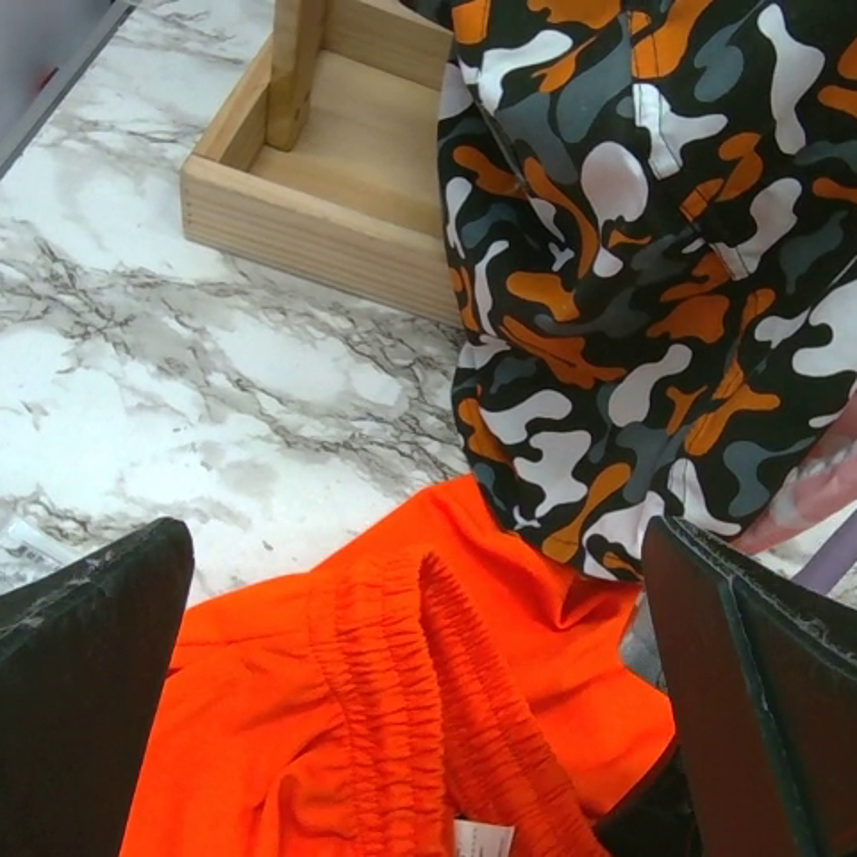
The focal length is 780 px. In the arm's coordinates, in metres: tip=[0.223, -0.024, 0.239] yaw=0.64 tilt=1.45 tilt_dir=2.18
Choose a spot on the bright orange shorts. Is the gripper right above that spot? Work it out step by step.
Bright orange shorts: pixel (402, 691)
Where the gripper would land: (321, 743)
Error right in the picture: about 0.028 m
Error up in the picture: about 0.016 m
Picture right, in the arm's axes = (cos(yaw), sin(yaw)) = (cos(0.64), sin(0.64)) = (0.802, 0.597)
Picture up, in the arm's axes = (-sin(yaw), cos(yaw)) = (-0.597, 0.802)
Move = error right * picture right + error up * picture up = 0.028 * (0.802, 0.597) + 0.016 * (-0.597, 0.802) = (0.013, 0.030) m
Target = tip + move = (0.223, -0.024) + (0.013, 0.030) = (0.236, 0.006) m
Distance to move = sqrt(0.013^2 + 0.030^2) = 0.033 m
Lined up (within 0.02 m)? 0.033 >= 0.02, so no
